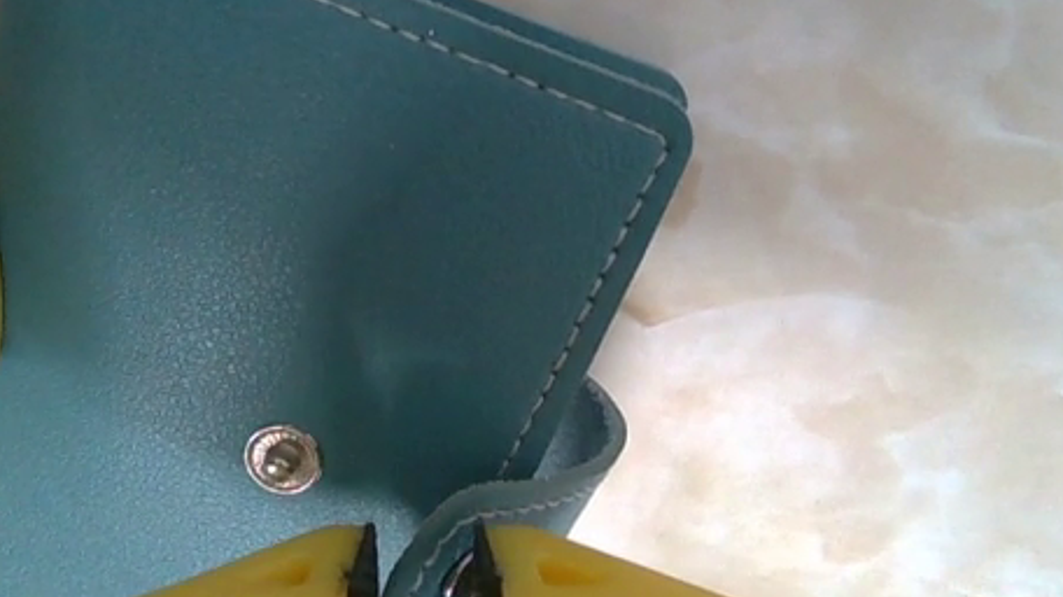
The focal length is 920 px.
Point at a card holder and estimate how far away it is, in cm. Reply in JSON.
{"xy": [290, 187], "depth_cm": 9.2}
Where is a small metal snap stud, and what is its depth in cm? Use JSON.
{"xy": [285, 462], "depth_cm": 10.1}
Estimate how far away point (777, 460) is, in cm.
13.9
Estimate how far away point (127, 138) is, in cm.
9.3
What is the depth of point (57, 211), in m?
0.097
